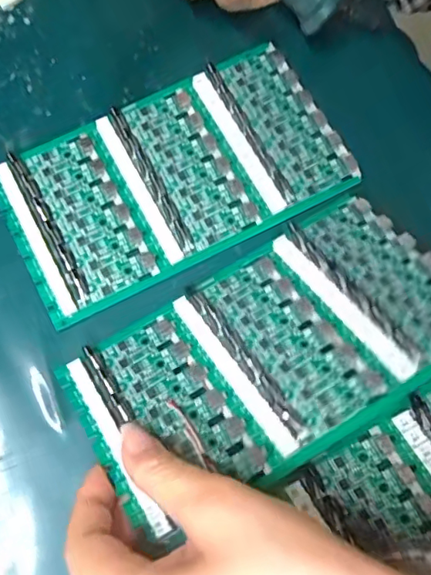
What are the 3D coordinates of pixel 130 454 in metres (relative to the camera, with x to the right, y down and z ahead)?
(-0.036, 0.070, 0.212)

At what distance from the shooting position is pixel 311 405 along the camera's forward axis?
9.28 inches

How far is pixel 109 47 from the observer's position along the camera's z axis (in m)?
0.33

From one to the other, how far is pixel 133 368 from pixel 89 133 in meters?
0.14

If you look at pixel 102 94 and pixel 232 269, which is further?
pixel 102 94

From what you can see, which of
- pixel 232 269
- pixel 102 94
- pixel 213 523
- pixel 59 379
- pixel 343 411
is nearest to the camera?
pixel 213 523

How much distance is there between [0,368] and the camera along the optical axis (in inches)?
10.19

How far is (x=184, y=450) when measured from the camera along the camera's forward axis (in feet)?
0.75

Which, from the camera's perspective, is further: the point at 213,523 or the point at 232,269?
the point at 232,269

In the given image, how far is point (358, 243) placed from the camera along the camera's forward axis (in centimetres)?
28.2

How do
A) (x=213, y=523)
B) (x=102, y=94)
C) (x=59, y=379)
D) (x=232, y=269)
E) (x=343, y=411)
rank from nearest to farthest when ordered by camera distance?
(x=213, y=523), (x=343, y=411), (x=59, y=379), (x=232, y=269), (x=102, y=94)

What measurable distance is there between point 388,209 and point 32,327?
0.20m

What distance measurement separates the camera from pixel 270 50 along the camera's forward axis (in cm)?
32.5

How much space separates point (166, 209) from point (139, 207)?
15mm

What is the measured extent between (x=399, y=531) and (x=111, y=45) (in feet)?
1.03

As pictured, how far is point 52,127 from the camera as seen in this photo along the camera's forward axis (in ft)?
1.00

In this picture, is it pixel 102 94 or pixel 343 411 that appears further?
pixel 102 94

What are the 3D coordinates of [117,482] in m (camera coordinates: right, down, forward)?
(-0.044, 0.087, 0.224)

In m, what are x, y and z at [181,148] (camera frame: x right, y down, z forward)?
(-0.020, -0.080, 0.302)

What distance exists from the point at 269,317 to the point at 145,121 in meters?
0.14

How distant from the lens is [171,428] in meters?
0.24

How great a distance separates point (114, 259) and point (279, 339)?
0.10 metres

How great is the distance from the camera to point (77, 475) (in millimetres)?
241
